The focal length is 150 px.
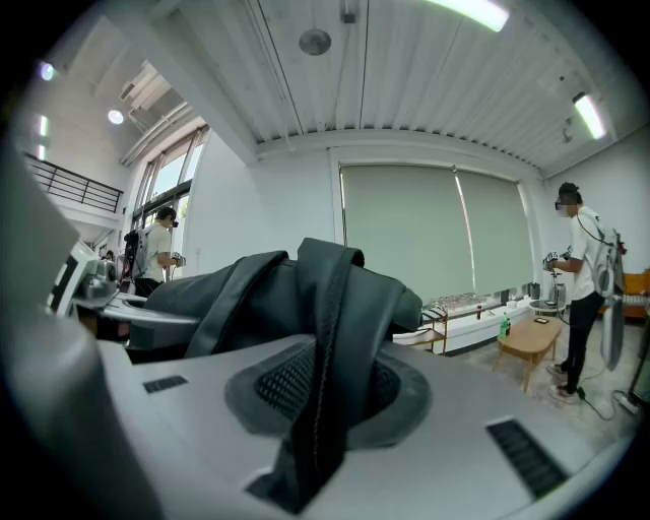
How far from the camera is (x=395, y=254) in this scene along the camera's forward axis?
1.73 metres

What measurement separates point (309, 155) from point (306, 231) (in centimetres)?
100.6

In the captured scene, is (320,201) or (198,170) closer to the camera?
(320,201)

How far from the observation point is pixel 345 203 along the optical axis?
182.5 cm

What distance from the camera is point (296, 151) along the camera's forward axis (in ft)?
5.67

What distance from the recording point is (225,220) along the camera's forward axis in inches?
69.61

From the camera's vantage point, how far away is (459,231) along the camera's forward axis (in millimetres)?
1658

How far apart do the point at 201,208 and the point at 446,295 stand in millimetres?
3582

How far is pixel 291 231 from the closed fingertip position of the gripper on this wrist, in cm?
166.6

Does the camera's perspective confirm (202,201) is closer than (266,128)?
No

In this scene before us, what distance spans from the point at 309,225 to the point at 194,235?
1748mm

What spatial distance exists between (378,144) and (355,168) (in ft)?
1.38

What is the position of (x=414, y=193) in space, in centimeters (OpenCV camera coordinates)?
(112.7, -86.0, 174.7)

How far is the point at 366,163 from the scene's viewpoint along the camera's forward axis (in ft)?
5.86

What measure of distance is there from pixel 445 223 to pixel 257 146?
105.81 inches

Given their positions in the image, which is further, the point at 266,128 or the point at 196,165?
the point at 196,165

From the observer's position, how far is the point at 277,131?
155.7 cm

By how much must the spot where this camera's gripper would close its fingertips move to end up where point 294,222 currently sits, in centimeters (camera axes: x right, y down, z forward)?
(-37.8, -46.8, 157.8)

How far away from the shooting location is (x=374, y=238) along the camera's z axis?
1.77 meters

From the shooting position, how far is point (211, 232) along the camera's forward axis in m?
1.78

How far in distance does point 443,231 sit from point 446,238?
100mm

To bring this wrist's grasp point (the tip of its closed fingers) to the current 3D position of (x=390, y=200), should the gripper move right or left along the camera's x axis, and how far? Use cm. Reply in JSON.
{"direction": "right", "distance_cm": 79.0}

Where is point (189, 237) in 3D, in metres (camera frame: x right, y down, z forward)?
(-2.069, -0.335, 1.818)

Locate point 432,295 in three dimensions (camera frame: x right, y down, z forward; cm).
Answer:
(128.7, 43.9, 166.1)

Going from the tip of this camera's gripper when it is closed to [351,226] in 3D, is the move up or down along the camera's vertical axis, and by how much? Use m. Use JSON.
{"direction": "up", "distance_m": 0.444}
